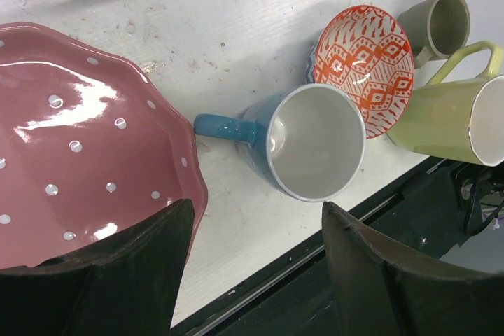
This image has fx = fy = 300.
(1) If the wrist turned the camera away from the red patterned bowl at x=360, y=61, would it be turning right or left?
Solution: left
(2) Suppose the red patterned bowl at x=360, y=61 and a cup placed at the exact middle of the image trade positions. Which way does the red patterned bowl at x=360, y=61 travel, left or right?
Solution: left
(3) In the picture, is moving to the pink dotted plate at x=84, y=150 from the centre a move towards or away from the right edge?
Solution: away from
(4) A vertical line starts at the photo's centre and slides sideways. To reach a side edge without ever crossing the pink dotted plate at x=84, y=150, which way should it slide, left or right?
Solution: right
